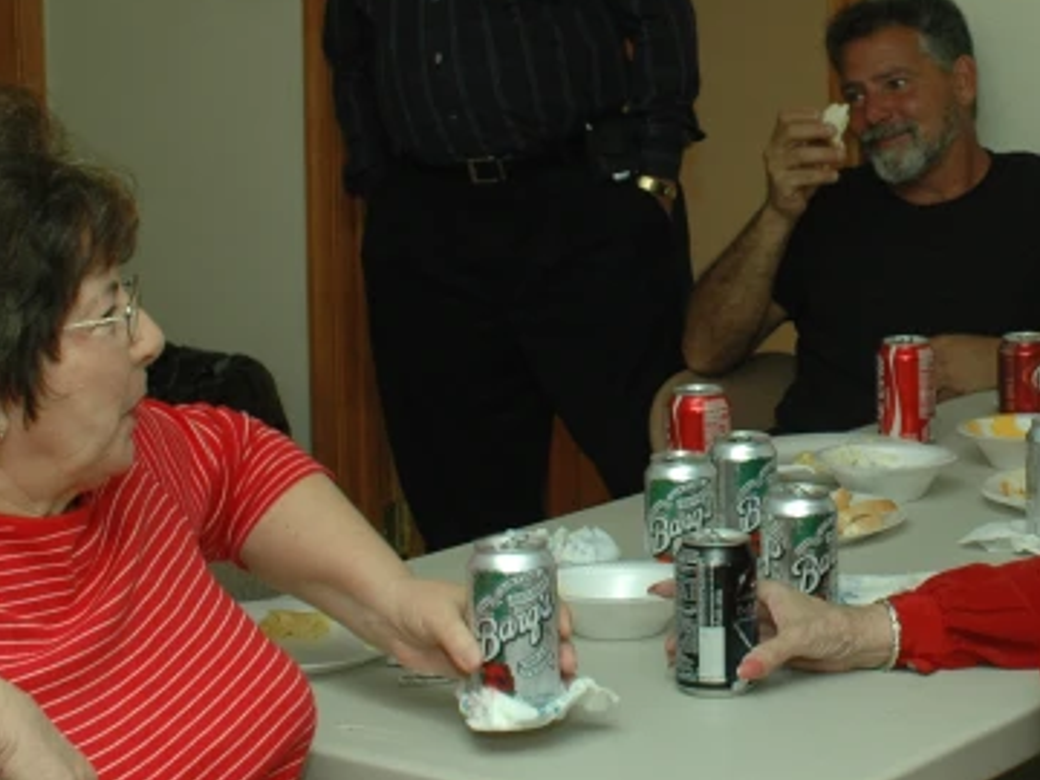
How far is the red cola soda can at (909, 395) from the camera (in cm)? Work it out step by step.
Endpoints: (906, 335), (906, 440)
Real size ≈ 11.9 cm
Apparent size = 440 - 335 = 105 px
Focal length ≈ 2380 px
Depth = focal length · real size / apparent size = 2380 · 11.9 / 105 = 269.7 cm
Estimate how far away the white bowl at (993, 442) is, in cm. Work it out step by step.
Endpoints: (960, 427), (1029, 427)
Real size ≈ 7.6 cm
Apparent size = 1029 - 960 = 69 px
Depth = focal length · real size / apparent size = 2380 · 7.6 / 69 = 262.1 cm
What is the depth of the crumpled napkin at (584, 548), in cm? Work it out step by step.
Endpoints: (551, 547), (618, 546)
Real size ≈ 6.1 cm
Apparent size = √((618 - 551)² + (547 - 546)²) = 67 px
Depth = focal length · real size / apparent size = 2380 · 6.1 / 67 = 216.7 cm
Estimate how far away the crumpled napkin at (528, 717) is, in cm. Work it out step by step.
Endpoints: (459, 712), (617, 699)
Real size ≈ 11.4 cm
Apparent size = √((617 - 459)² + (712 - 699)²) = 159 px
Depth = focal length · real size / apparent size = 2380 · 11.4 / 159 = 170.6 cm
